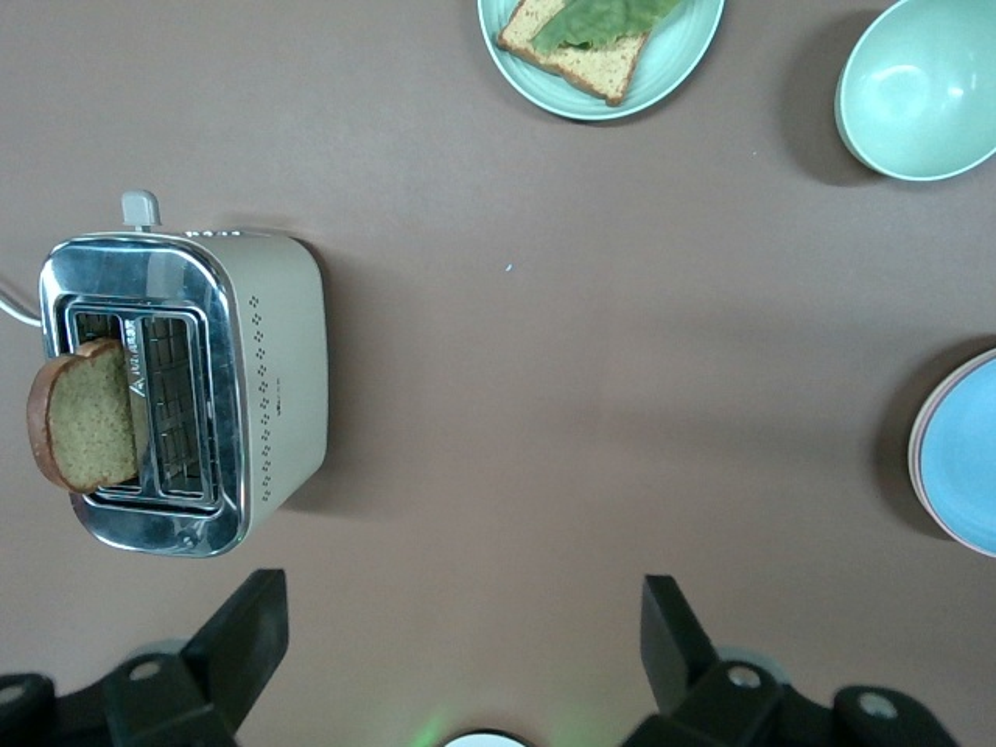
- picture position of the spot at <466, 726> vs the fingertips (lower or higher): lower
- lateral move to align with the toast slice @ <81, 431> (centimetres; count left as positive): 28.7
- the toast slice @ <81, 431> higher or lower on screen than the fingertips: higher
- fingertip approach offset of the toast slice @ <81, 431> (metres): 0.258
